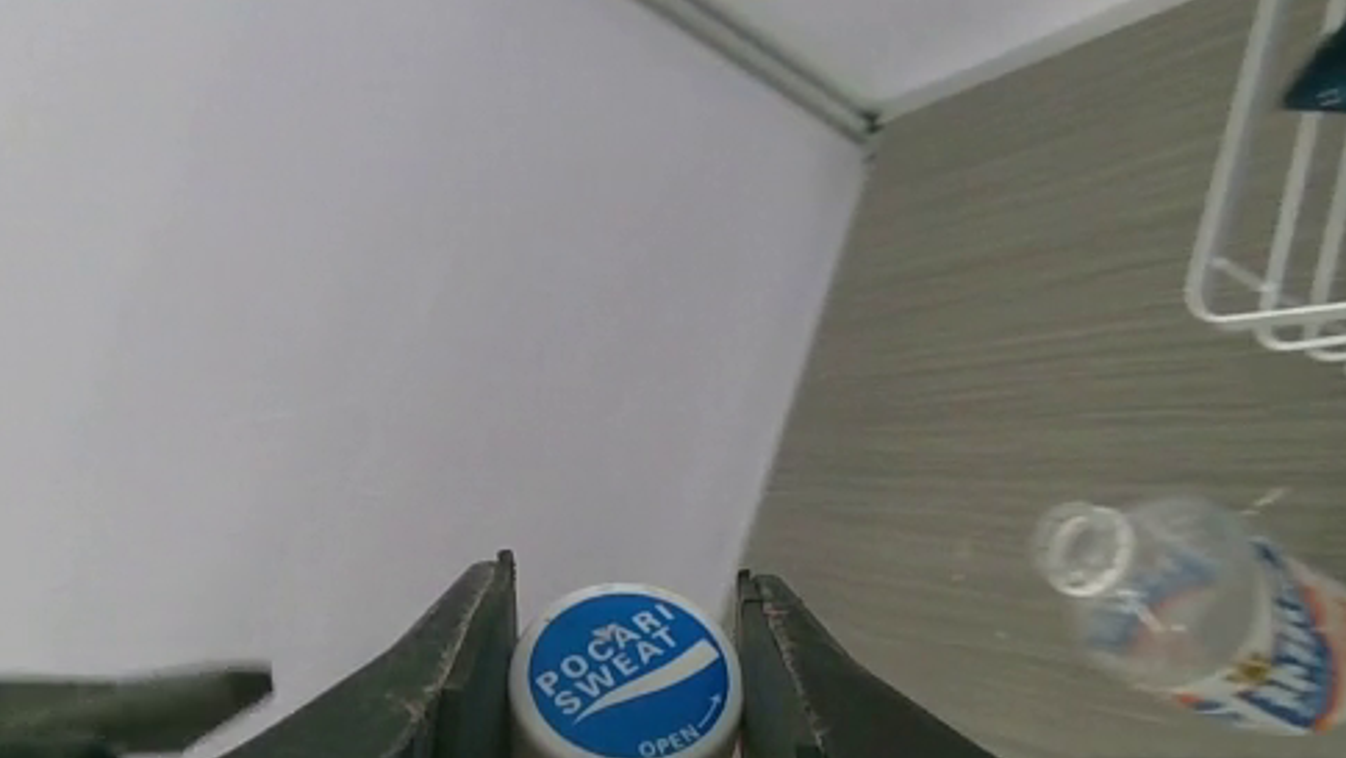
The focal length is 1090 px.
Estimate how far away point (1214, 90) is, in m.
0.629
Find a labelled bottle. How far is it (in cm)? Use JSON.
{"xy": [1194, 609], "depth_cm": 35.0}
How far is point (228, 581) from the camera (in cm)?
76.1
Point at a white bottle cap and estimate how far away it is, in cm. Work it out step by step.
Pixel: (623, 678)
Edge pixels: (514, 719), (739, 719)
Span in the image = 739 − 514 = 225 px
Physical span ≈ 2.6 cm
Depth = focal length × physical span / span in the image = 1090 × 2.6 / 225 = 12.6 cm
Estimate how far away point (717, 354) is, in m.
0.938
